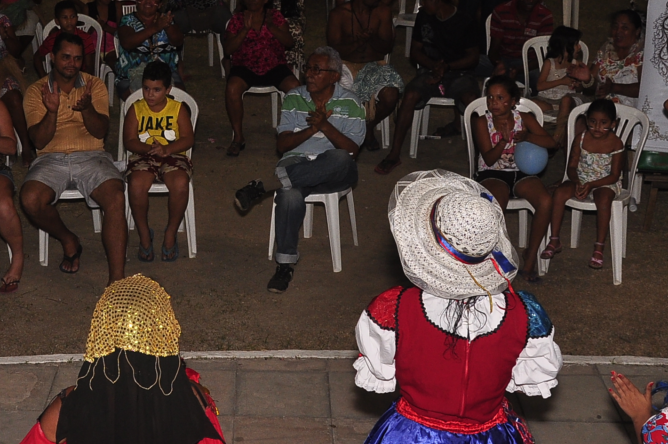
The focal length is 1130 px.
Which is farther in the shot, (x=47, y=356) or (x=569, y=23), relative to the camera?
(x=569, y=23)

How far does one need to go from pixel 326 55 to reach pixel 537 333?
11.1 feet

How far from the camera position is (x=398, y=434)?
3.41m

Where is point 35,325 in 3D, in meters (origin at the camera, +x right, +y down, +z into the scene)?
(-1.56, 0.55, 5.85)

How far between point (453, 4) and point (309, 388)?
11.8ft

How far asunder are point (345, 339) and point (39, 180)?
1.95 m

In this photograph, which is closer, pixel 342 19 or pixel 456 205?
pixel 456 205

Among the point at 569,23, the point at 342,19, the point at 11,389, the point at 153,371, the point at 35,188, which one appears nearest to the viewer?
the point at 153,371

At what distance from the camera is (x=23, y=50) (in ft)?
28.2

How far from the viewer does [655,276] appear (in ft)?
21.7

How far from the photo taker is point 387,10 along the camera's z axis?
25.8 feet

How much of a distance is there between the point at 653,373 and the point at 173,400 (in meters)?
3.36

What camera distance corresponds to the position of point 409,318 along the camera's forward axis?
10.9ft

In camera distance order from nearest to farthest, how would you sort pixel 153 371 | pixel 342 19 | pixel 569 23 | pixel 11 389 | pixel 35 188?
1. pixel 153 371
2. pixel 11 389
3. pixel 35 188
4. pixel 342 19
5. pixel 569 23

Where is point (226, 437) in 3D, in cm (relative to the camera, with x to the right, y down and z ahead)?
(-47, 93, 495)

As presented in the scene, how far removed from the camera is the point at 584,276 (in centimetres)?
658

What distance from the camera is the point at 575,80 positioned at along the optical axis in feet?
24.6

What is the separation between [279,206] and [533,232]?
54.3 inches

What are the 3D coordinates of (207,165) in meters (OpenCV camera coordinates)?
(-0.88, -0.39, 7.89)

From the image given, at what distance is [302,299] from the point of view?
6.24 metres

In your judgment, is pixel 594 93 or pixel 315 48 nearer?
pixel 594 93

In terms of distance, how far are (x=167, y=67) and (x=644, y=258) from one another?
9.67ft

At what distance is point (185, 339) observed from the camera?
5801 mm
